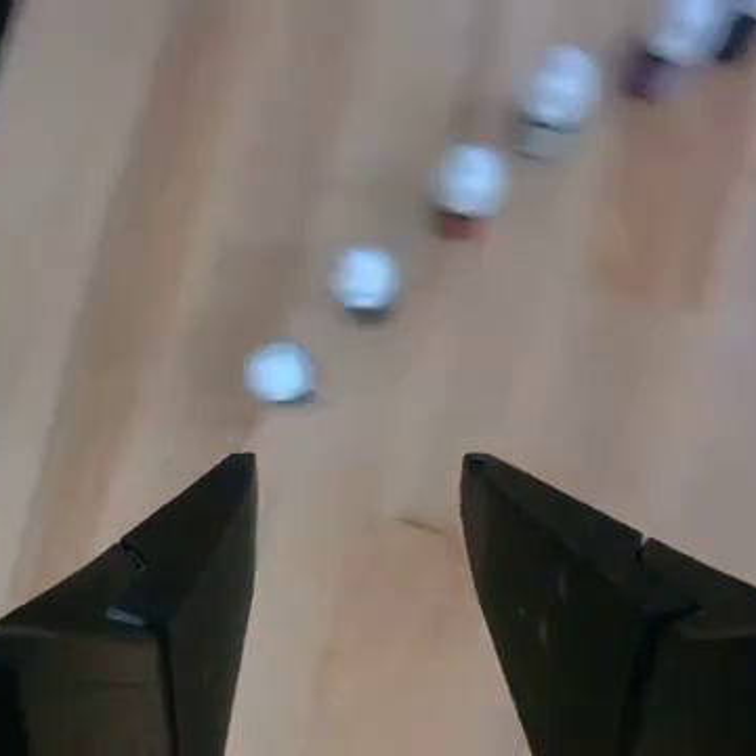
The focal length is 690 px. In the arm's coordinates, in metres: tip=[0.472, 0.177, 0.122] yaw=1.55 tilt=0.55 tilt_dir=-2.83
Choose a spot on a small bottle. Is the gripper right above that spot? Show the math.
Small bottle: at (559, 97)
Going straight down, the gripper lands at: (415, 490)
Error right in the picture ≈ 0.047 m
Error up in the picture ≈ 0.114 m
Picture right, in the arm's axes = (cos(yaw), sin(yaw)) = (cos(1.55), sin(1.55)) = (0.021, 1.000)
Picture up, in the arm's axes = (-sin(yaw), cos(yaw)) = (-1.000, 0.021)
Move = error right · picture right + error up · picture up = 0.047 · (0.021, 1.000) + 0.114 · (-1.000, 0.021) = (-0.113, 0.049) m
New position = tip + move = (0.472, 0.177) + (-0.113, 0.049) = (0.359, 0.226) m
Length of the move = √((-0.113)² + 0.049²) = 0.123 m
Lined up (within 0.02 m)? 0.123 ≥ 0.02, so no
